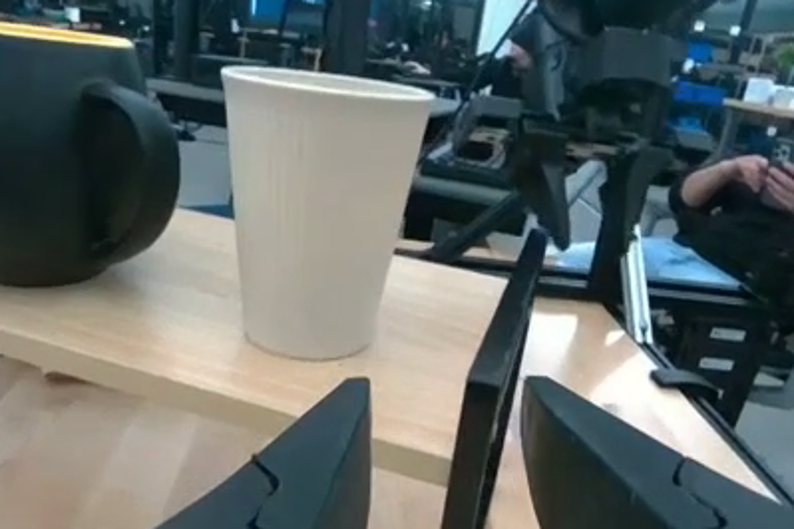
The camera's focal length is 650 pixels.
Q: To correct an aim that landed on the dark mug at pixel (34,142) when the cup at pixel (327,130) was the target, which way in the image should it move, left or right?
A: right
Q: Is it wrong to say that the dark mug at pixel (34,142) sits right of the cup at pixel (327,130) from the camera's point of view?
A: yes
